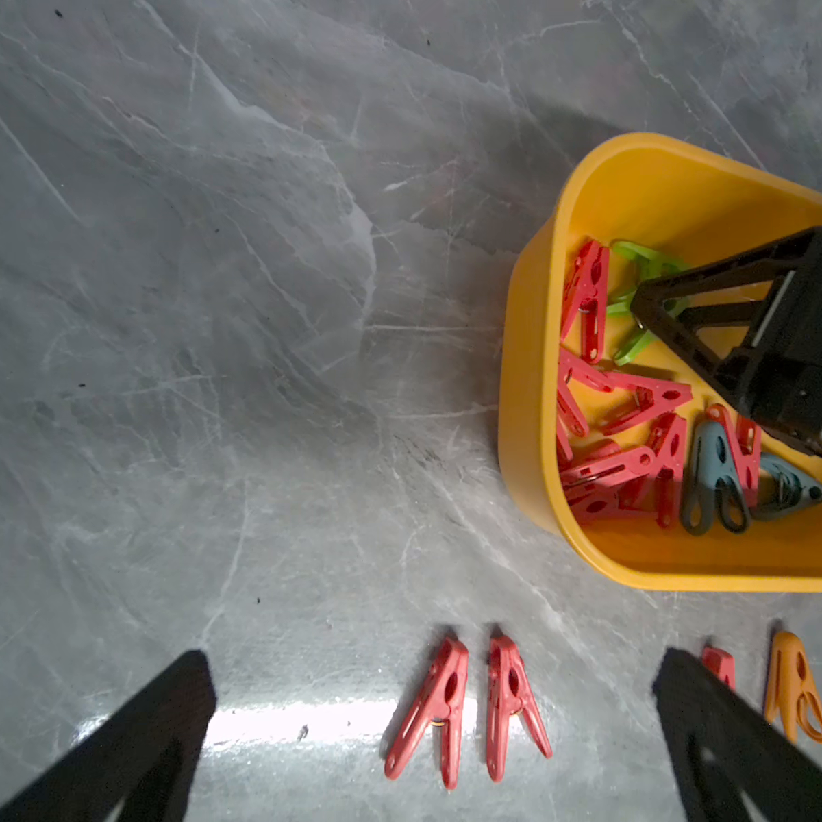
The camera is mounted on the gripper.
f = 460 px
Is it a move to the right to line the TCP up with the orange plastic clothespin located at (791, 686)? Yes.
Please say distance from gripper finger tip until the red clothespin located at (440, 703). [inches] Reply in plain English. The distance separating the red clothespin located at (440, 703) from the fingertips is 4.7 inches.
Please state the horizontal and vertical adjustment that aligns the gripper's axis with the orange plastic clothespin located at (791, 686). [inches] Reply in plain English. To center the orange plastic clothespin located at (791, 686) on the tool axis, the gripper moves 7.6 inches right and 6.1 inches down.
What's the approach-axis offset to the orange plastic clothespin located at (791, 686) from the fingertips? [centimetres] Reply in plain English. The axial distance from the jaws to the orange plastic clothespin located at (791, 686) is 10.1 centimetres.
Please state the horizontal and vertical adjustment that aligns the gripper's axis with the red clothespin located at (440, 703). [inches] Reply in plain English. In the gripper frame, pointing the fingers straight at the red clothespin located at (440, 703) calls for a shift of 0.1 inches left and 4.1 inches down.
